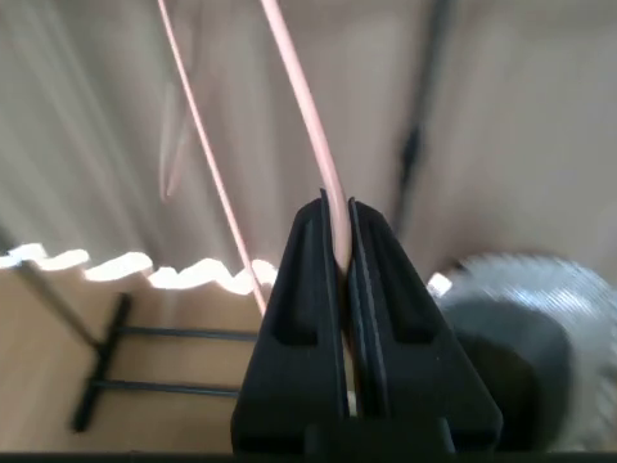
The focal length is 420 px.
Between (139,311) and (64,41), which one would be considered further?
(139,311)

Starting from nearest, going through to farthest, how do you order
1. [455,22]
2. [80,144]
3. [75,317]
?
[455,22] < [80,144] < [75,317]

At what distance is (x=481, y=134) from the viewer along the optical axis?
893 millimetres

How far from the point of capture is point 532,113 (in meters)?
0.835

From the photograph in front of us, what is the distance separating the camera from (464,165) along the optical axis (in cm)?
97.7

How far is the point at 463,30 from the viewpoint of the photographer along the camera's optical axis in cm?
71.3

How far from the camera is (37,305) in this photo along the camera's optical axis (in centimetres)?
122.9

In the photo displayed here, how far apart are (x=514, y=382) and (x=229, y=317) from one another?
0.761 meters

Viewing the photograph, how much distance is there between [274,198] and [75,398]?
73.5cm

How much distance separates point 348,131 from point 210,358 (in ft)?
2.288

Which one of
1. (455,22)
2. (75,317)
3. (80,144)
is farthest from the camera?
(75,317)

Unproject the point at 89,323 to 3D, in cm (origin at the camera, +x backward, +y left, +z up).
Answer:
(-119.2, 62.7, -26.4)

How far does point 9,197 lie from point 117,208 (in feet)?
0.856

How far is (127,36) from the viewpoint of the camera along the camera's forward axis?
706mm

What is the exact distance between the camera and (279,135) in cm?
89.3

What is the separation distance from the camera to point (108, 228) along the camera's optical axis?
114.5 centimetres

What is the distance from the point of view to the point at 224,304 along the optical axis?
1.215 metres

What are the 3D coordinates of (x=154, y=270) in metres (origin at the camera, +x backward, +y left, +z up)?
(-1.282, 0.469, -0.120)

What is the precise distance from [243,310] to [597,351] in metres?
0.841

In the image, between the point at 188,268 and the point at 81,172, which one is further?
the point at 188,268

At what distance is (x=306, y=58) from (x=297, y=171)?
0.291m

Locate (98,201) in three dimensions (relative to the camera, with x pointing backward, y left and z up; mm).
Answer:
(-1052, 529, 76)
